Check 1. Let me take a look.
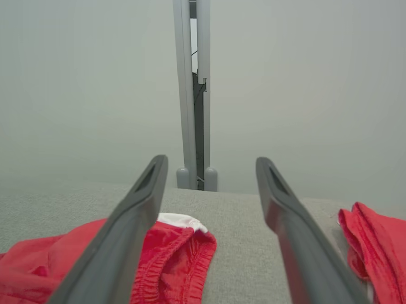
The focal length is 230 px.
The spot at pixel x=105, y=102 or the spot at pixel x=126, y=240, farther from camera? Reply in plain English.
Comparing the spot at pixel x=126, y=240 and the spot at pixel x=105, y=102, the more distant object is the spot at pixel x=105, y=102.
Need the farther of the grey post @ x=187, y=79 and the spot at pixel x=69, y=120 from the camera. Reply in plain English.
From the camera's viewpoint, the farther of the grey post @ x=187, y=79 and the spot at pixel x=69, y=120 is the spot at pixel x=69, y=120.
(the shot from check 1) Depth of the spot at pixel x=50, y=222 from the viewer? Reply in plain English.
In camera coordinates, the spot at pixel x=50, y=222 has a depth of 299 mm.
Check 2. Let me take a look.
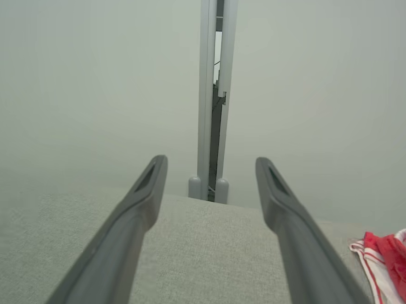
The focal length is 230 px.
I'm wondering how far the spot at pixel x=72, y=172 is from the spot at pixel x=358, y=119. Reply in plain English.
The segment joining the spot at pixel x=358, y=119 and the spot at pixel x=72, y=172 has a length of 892 mm.
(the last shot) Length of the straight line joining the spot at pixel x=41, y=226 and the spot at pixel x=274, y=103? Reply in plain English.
The Euclidean distance from the spot at pixel x=41, y=226 to the spot at pixel x=274, y=103 measures 526 mm.
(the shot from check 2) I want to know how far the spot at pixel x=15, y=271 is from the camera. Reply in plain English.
The z-distance from the camera to the spot at pixel x=15, y=271 is 236 mm.
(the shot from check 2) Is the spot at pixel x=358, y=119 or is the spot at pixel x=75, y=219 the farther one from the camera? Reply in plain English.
Between the spot at pixel x=75, y=219 and the spot at pixel x=358, y=119, the one that lies farther from the camera is the spot at pixel x=358, y=119.
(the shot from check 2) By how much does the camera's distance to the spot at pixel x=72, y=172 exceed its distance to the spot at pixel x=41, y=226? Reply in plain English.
Along the optical axis, the spot at pixel x=72, y=172 is offset behind the spot at pixel x=41, y=226 by 501 mm.
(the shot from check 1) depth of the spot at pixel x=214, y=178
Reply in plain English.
The scene depth at the spot at pixel x=214, y=178 is 682 mm.
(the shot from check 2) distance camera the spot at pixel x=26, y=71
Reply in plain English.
The spot at pixel x=26, y=71 is at a depth of 697 mm.
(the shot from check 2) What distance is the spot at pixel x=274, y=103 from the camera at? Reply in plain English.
From where the picture was taken, the spot at pixel x=274, y=103 is about 565 mm away.
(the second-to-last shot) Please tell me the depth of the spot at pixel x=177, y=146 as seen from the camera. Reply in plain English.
The camera sees the spot at pixel x=177, y=146 at a depth of 656 mm.
